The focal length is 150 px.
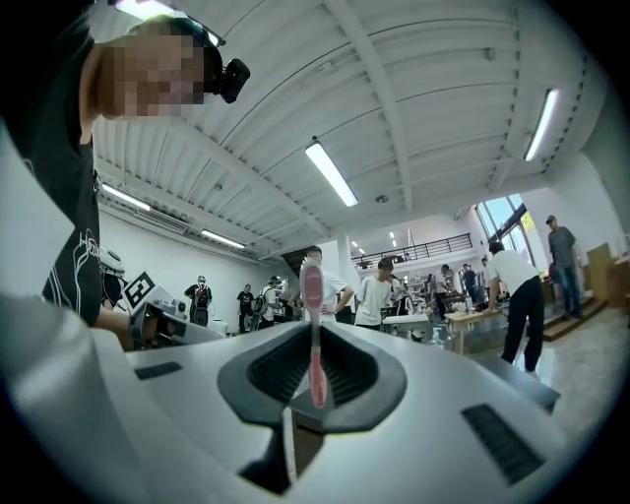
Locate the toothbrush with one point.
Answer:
[313, 335]

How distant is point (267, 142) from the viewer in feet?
4.85

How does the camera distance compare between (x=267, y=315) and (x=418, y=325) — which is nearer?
(x=418, y=325)

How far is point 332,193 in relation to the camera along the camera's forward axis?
7.716 feet

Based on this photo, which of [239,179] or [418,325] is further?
[239,179]

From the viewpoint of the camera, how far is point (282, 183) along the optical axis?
2.14 metres

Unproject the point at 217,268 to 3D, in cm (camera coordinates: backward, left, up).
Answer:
(-378.4, 281.3, -50.9)

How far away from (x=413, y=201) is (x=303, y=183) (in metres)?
2.04

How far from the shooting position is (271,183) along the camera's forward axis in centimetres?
211.0

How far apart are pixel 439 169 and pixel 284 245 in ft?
12.25

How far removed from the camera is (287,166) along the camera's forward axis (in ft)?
6.07

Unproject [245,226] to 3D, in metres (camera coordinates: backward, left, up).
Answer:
(-3.314, 1.658, 0.560)

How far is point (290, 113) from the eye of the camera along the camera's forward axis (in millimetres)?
1175

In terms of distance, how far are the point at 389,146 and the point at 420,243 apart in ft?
17.54

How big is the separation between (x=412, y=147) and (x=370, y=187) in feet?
2.86

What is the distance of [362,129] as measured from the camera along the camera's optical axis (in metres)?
1.33

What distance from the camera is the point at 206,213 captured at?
264.0 cm

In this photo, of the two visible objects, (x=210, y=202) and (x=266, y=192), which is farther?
(x=210, y=202)
